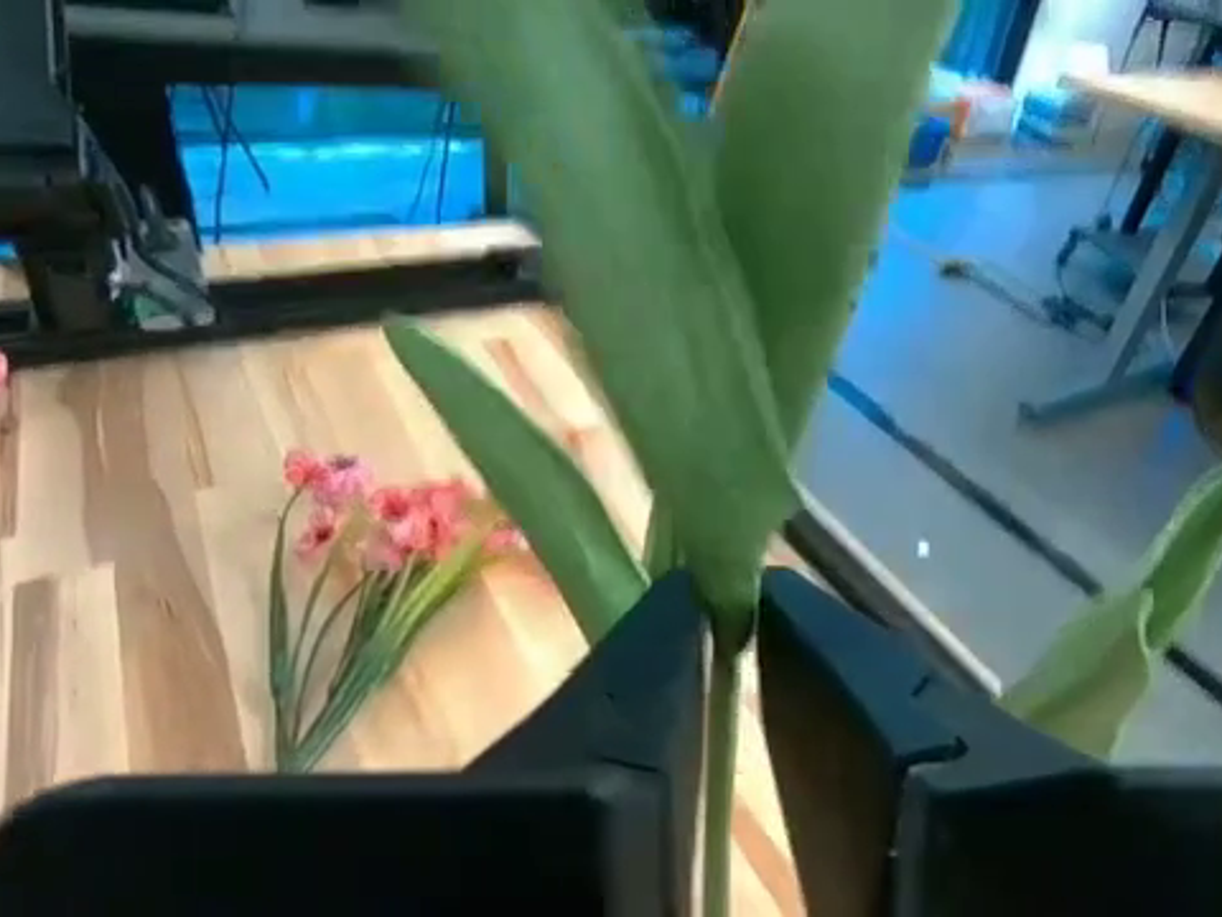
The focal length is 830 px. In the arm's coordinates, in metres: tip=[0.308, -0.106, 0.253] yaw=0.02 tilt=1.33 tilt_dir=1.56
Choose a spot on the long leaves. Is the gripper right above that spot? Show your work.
Long leaves: pixel (670, 304)
Spot straight below the gripper: (737, 599)
Gap right in the picture ≈ -0.014 m
Gap up in the picture ≈ 0.014 m
Picture right, in the arm's axes = (cos(yaw), sin(yaw)) = (cos(0.02), sin(0.02)) = (1.000, 0.020)
Picture up, in the arm's axes = (-sin(yaw), cos(yaw)) = (-0.020, 1.000)
Move = gap right × picture right + gap up × picture up = -0.014 × (1.000, 0.020) + 0.014 × (-0.020, 1.000) = (-0.014, 0.014) m
Goal = tip + move = (0.308, -0.106) + (-0.014, 0.014) = (0.294, -0.092) m
Distance to move = √((-0.014)² + 0.014²) = 0.01980 m
Lined up (within 0.02 m)? 0.01980 < 0.02, so yes
